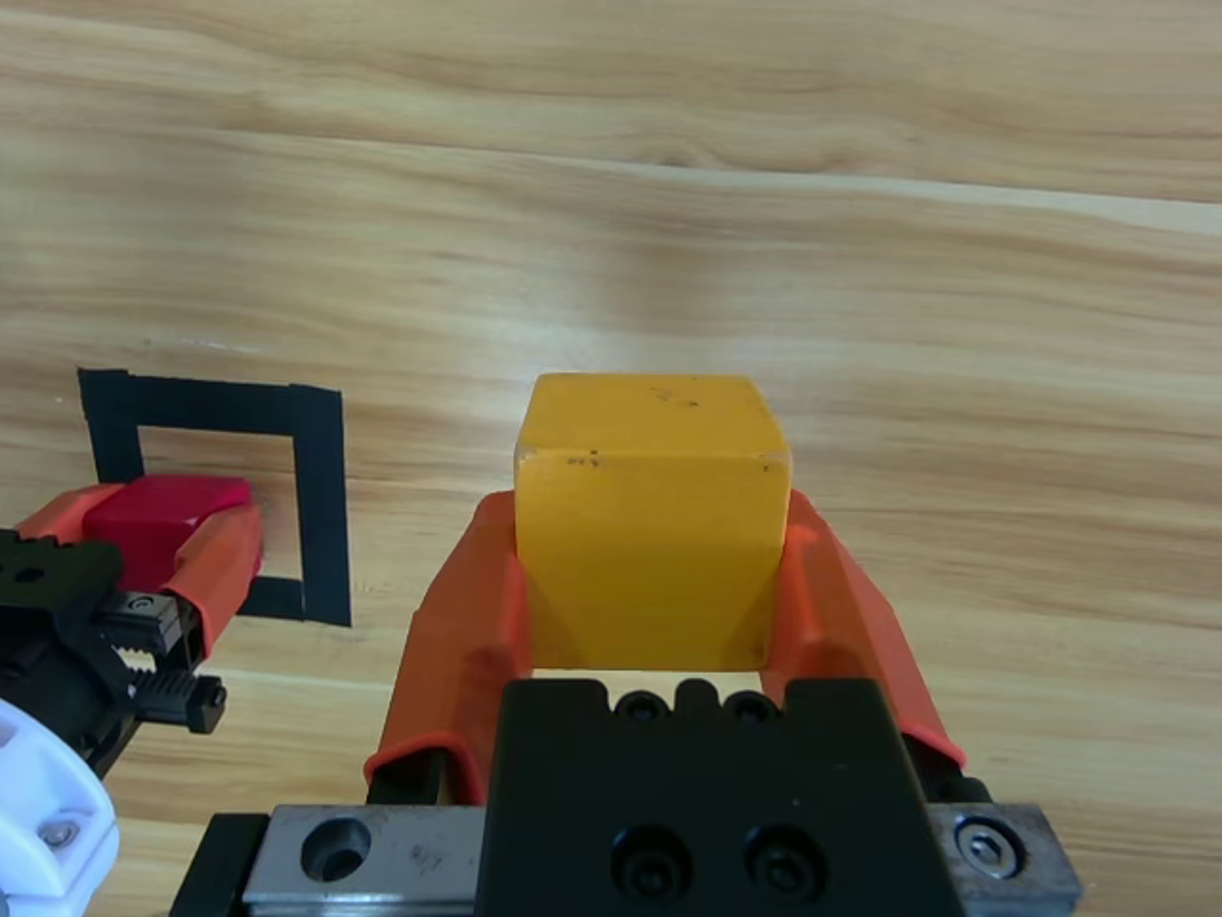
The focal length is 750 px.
A grasp on the yellow cube at x=652, y=478 requires a jaw opening of about 1.6 inches.
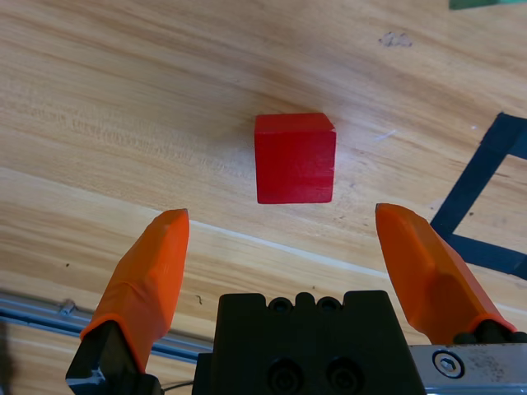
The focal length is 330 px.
A grasp on the red cube at x=295, y=144 requires a jaw opening of about 1.5 inches.
